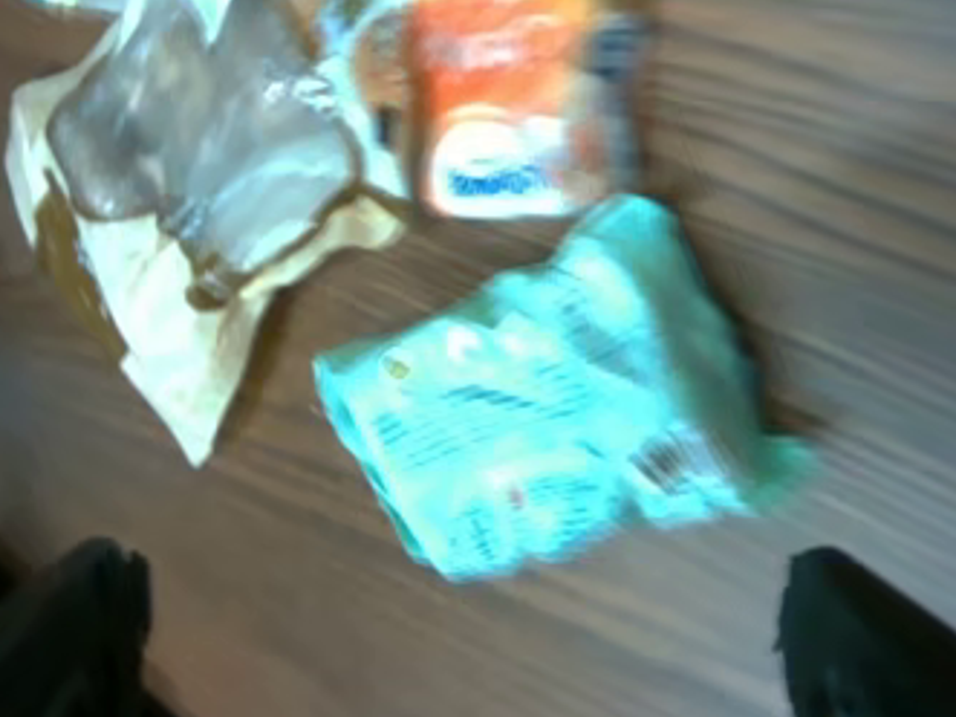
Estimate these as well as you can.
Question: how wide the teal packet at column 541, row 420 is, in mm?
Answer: About 70 mm

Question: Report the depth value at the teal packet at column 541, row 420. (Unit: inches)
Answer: About 9.3 in

